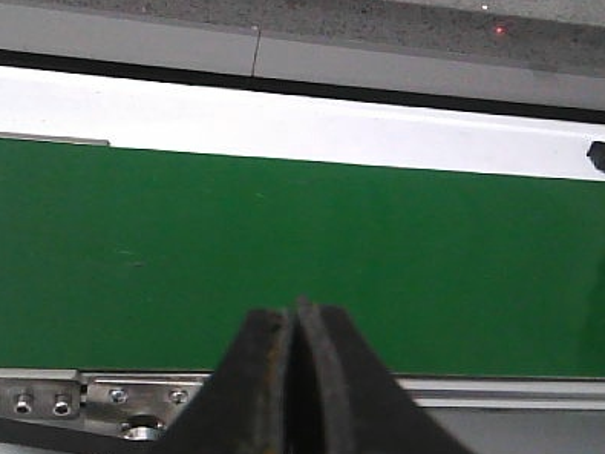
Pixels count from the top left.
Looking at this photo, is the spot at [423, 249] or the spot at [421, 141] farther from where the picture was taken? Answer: The spot at [421, 141]
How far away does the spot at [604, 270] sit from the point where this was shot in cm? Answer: 41.0 cm
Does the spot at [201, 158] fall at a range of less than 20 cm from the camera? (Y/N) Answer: N
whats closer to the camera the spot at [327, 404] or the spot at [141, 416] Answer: The spot at [327, 404]
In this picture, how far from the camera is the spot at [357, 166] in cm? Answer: 44.1 cm
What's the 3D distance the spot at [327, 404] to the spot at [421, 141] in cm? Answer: 52.7 cm
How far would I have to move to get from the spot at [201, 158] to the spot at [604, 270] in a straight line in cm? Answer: 22.8 cm
